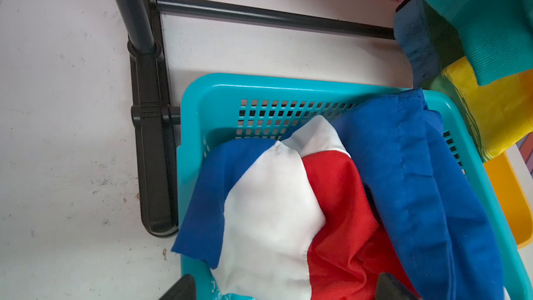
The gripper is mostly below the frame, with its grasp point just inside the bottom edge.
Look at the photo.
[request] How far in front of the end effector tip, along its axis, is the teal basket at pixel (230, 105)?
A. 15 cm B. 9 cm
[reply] A. 15 cm
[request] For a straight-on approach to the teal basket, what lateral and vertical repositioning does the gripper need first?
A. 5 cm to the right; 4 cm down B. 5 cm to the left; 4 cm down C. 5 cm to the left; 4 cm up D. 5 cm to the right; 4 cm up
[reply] C. 5 cm to the left; 4 cm up
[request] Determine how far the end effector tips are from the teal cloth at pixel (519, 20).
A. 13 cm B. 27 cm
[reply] B. 27 cm
